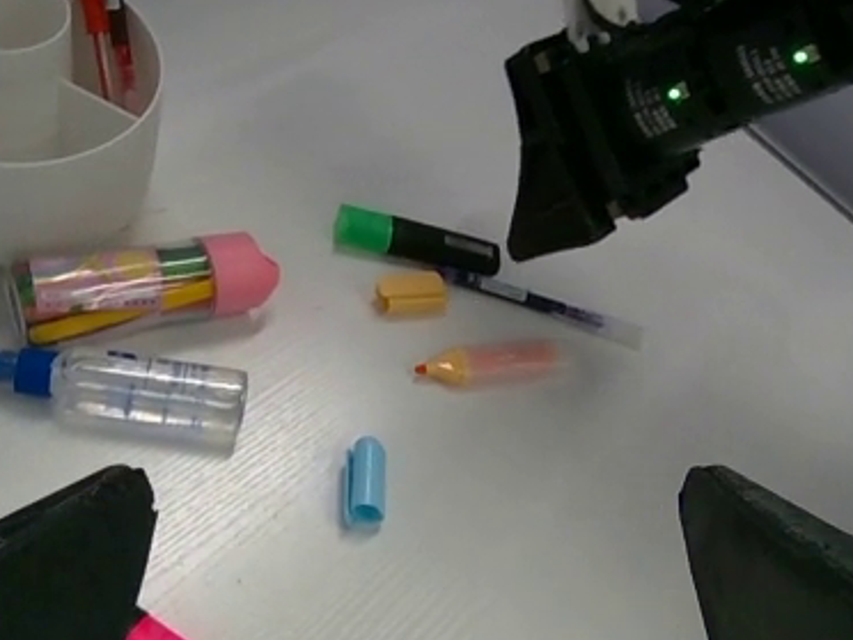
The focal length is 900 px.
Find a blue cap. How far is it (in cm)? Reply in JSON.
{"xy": [363, 496], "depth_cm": 44.3}
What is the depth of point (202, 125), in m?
0.557
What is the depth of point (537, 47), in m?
0.427
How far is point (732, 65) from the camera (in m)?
0.377
